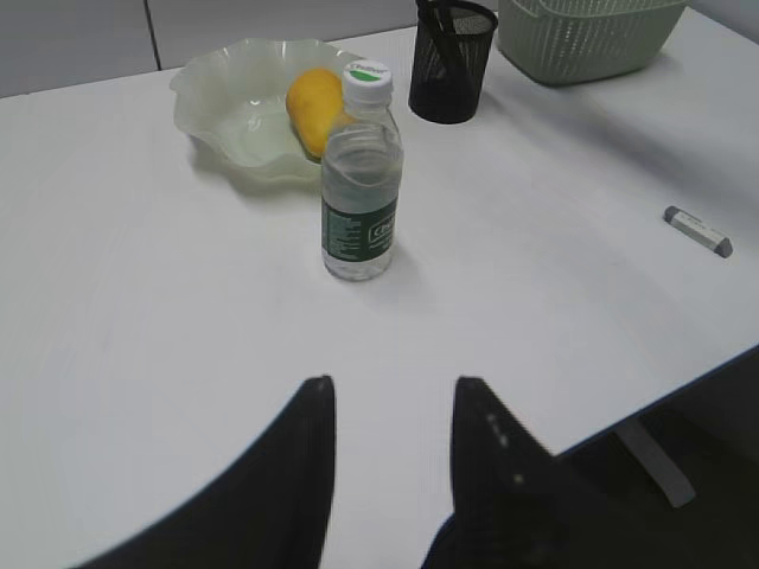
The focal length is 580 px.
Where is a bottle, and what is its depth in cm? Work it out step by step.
Location: (362, 160)
Edge pixels: (323, 167), (400, 174)
Size in pixels = sqrt((400 - 323)^2 + (174 - 167)^2) = 77 px
Real size: about 5.3 cm
Depth = focal length * real size / size in pixels = 580 * 5.3 / 77 = 39.9 cm
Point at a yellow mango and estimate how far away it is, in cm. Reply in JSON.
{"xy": [314, 94], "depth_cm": 55.6}
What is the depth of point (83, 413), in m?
0.37
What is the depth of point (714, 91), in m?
0.72
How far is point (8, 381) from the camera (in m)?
0.39
